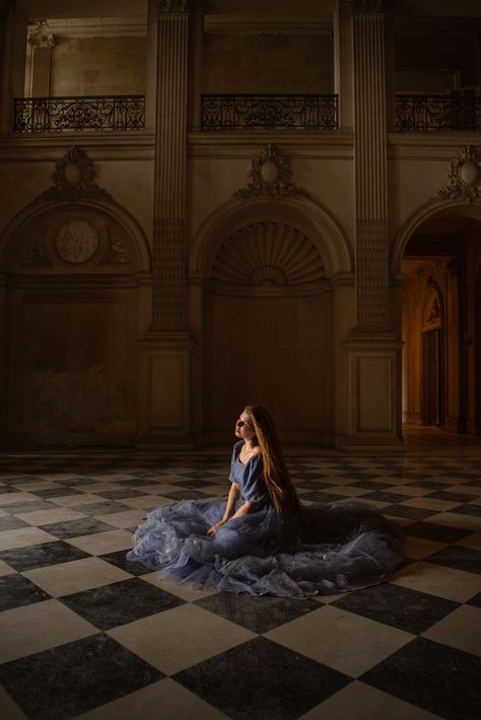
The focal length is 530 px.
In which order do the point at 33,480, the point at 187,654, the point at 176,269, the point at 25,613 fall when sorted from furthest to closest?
the point at 176,269, the point at 33,480, the point at 25,613, the point at 187,654

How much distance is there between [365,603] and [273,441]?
0.99 metres

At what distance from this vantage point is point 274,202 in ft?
32.2

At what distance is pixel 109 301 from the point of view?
33.8ft

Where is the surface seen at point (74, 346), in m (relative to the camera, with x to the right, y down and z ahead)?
(-3.24, -0.27, 10.29)

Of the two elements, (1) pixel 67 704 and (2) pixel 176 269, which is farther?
(2) pixel 176 269

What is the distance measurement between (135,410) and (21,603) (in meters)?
7.62

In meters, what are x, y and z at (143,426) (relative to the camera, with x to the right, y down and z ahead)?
(-1.74, 1.19, 9.46)

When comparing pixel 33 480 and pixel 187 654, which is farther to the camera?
pixel 33 480

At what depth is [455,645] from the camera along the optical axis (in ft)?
7.02

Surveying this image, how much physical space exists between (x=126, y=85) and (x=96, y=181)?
4.29 m

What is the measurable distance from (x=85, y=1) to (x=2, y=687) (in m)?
12.0

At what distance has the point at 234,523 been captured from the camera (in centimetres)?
305

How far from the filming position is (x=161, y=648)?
6.86 feet

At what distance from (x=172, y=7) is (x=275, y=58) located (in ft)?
11.5

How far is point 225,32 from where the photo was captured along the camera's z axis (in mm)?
12703

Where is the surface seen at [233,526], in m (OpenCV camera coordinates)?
(-0.04, 0.96, 3.04)

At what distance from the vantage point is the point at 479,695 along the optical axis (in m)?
1.77

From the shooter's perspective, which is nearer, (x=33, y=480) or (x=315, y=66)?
(x=33, y=480)

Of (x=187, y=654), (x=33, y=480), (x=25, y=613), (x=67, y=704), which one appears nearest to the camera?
(x=67, y=704)

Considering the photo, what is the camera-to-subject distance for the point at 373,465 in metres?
7.62

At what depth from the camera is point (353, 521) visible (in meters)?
3.64

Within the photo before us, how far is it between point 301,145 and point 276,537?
8453mm
